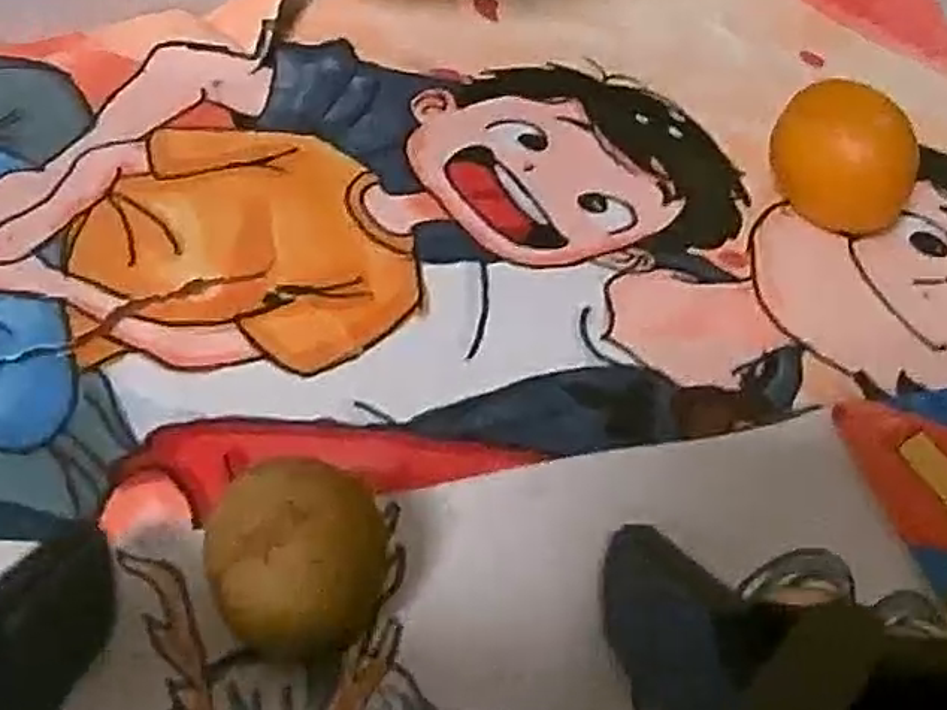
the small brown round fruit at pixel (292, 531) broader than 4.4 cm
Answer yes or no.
no
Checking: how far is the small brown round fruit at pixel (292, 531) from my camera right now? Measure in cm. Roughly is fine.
15
